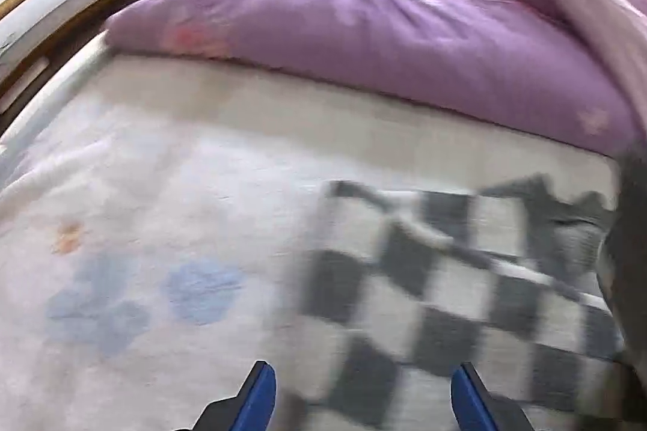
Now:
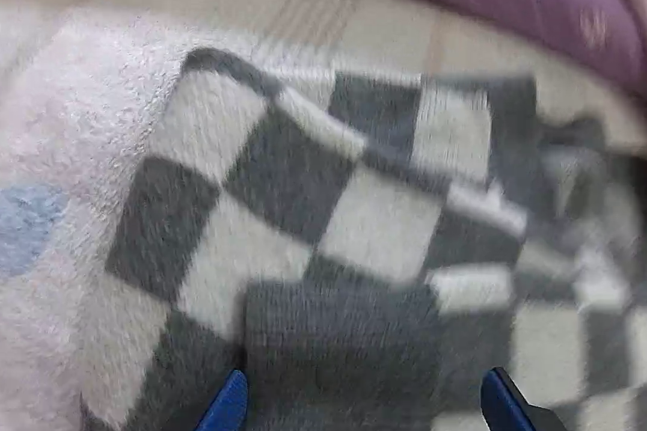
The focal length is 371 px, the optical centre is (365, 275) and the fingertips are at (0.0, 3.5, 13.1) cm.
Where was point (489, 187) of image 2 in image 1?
[520, 261]
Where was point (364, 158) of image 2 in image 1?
[443, 248]
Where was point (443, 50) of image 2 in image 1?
[485, 160]
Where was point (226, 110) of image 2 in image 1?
[363, 221]
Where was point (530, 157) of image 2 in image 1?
[545, 236]
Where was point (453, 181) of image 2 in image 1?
[496, 259]
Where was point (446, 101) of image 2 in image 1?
[489, 205]
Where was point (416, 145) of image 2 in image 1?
[472, 237]
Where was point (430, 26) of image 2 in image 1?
[475, 142]
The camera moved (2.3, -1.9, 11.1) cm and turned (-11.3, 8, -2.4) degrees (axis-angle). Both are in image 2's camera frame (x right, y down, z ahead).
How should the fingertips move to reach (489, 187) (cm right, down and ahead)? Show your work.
Match in image 1: (520, 261)
Lens distortion: too large to triangulate
Estimated depth ~ 18.7 cm
Right of the camera ~ 6.7 cm
Down from the camera ~ -4.7 cm
Offset = (right, down, depth) - fingertips = (6.7, -4.7, 18.7) - (0.0, 3.5, 13.1) = (6.7, -8.2, 5.6) cm
Between the fingers? no
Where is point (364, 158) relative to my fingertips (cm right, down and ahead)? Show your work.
Match in image 1: (443, 248)
Lens distortion: too large to triangulate
Estimated depth ~ 16.2 cm
Right of the camera ~ -0.1 cm
Down from the camera ~ -5.3 cm
Offset = (right, down, depth) - fingertips = (-0.1, -5.3, 16.2) - (0.0, 3.5, 13.1) = (-0.1, -8.8, 3.1) cm
Between the fingers? no
